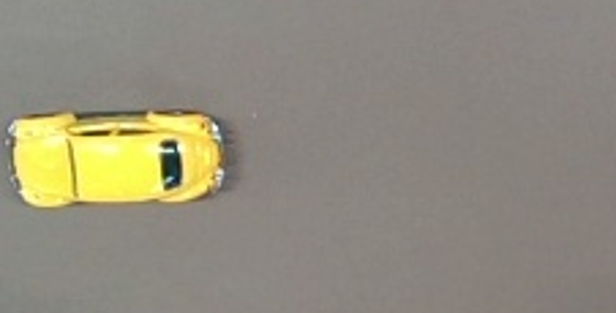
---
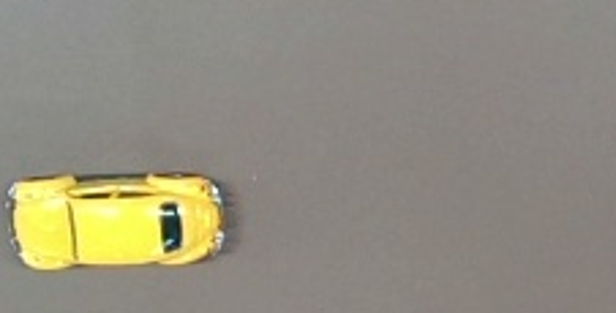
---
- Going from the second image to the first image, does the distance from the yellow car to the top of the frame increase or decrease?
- Decrease
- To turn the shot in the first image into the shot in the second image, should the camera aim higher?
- Yes
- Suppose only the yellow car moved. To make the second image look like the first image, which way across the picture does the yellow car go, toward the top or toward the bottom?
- Toward the top
